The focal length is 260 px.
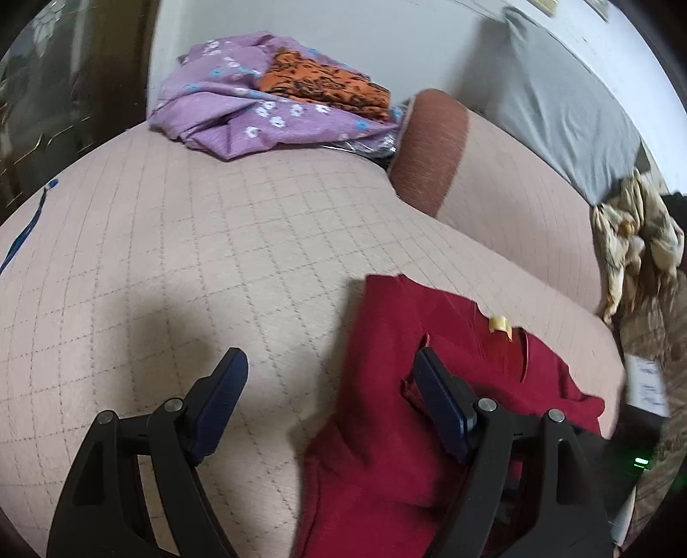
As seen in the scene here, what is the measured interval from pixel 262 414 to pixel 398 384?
0.291 ft

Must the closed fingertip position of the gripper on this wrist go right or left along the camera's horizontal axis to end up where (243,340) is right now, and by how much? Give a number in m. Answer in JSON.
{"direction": "left", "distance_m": 0.061}

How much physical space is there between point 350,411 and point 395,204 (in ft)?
1.09

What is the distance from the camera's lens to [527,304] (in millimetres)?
334

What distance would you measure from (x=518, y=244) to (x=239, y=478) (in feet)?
1.84

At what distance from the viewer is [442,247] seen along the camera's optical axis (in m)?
0.36

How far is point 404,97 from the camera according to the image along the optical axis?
0.55 metres

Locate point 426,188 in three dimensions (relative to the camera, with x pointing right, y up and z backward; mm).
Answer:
(167, 159, -421)

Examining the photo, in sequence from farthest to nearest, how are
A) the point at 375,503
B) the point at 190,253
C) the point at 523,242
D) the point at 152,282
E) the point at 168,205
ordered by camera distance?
1. the point at 523,242
2. the point at 168,205
3. the point at 190,253
4. the point at 152,282
5. the point at 375,503

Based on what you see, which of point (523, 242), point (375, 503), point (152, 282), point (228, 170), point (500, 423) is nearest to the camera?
point (500, 423)

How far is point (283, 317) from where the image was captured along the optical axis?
20.1 cm

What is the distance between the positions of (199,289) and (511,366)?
1.058ft

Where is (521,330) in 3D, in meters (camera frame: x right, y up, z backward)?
(0.251, -0.067, -0.276)

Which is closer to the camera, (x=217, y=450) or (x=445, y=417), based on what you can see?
(x=445, y=417)

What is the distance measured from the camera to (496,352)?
0.786 feet

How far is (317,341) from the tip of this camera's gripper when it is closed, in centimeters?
6.8

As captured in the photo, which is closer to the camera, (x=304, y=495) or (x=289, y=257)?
(x=304, y=495)

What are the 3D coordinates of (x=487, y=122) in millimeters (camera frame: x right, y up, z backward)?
(321, 318, -399)

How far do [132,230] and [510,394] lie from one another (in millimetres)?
374

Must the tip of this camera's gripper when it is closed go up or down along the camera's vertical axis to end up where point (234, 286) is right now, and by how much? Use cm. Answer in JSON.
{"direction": "up", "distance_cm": 2.9}

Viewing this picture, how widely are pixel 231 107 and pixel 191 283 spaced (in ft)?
0.96

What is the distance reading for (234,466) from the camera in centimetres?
12.0

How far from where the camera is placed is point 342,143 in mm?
415

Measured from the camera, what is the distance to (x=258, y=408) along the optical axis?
15.0 centimetres

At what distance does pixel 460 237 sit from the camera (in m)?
0.41

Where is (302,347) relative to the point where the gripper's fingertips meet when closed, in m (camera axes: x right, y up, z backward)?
(-0.020, -0.015, -0.059)

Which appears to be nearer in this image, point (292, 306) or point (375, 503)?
point (375, 503)
